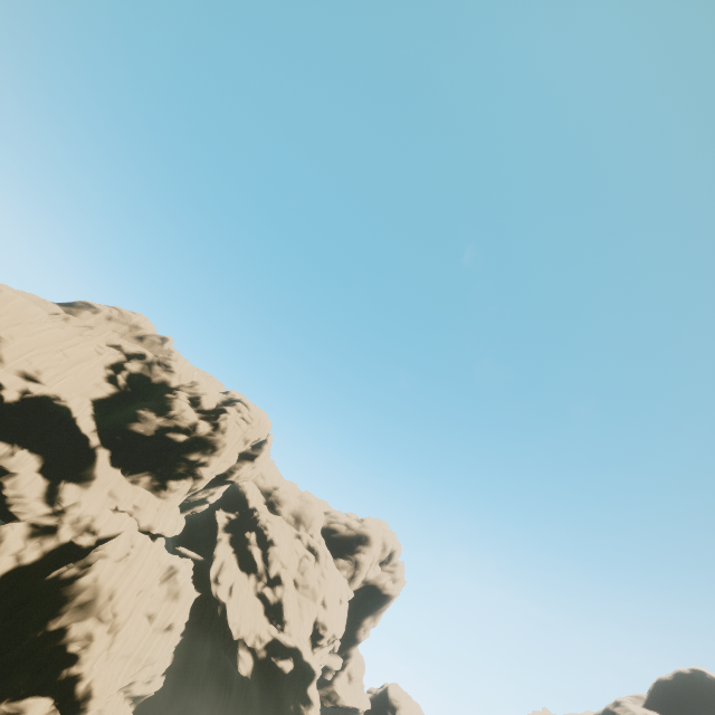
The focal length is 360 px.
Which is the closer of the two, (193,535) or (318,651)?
(318,651)

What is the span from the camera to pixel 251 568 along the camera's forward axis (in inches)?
2087

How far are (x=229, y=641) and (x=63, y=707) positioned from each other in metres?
16.9

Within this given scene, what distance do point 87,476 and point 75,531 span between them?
5563 mm

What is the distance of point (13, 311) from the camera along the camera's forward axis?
3931cm

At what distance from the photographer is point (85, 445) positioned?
1465 inches

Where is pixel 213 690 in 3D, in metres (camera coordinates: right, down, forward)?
(-16.35, 37.98, 40.72)

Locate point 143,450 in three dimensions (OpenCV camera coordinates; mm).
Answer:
(-24349, 10617, 40688)

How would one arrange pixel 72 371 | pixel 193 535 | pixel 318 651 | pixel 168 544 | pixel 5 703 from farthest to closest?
pixel 168 544, pixel 193 535, pixel 318 651, pixel 72 371, pixel 5 703

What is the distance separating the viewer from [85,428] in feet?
122

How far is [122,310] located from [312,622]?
5543 cm

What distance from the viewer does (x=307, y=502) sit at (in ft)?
245

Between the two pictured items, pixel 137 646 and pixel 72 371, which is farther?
pixel 72 371

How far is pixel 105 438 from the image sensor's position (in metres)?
38.9

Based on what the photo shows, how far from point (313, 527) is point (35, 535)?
46638 mm

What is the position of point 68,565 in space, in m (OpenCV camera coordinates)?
(-24.25, 17.49, 30.02)

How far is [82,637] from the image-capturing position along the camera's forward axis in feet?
98.9

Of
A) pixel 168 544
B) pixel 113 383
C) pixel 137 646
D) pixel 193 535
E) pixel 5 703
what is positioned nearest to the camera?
pixel 5 703

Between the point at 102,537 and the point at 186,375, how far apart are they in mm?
23583

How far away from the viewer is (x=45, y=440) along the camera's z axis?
36.6m

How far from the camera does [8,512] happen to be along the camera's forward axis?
99.0 ft

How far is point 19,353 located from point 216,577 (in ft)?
117

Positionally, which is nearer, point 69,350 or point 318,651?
point 69,350
